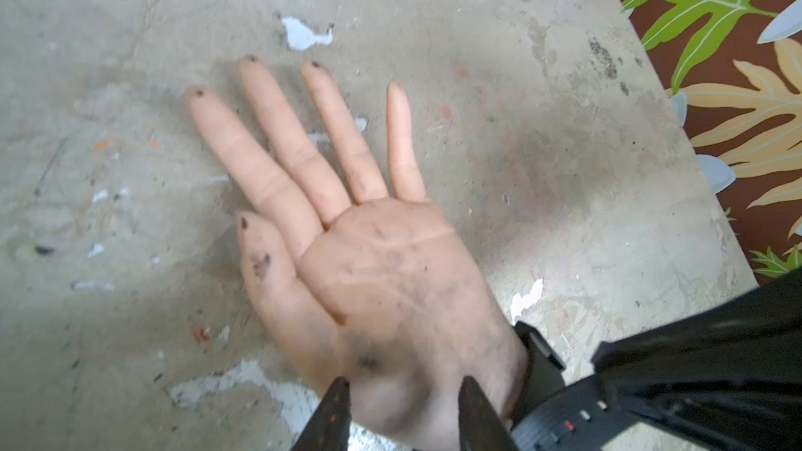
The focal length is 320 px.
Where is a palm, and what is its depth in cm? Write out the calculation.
Location: (372, 299)
Edges: (252, 302), (442, 214)
Size in the image = √((442 - 252)² + (302 - 214)²) = 209 px
Physical size ≈ 8.4 cm
Distance = focal length · physical size / size in the image = 320 · 8.4 / 209 = 12.9 cm
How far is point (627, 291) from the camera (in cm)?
28.2
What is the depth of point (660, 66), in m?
0.541
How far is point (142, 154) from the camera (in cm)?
13.4
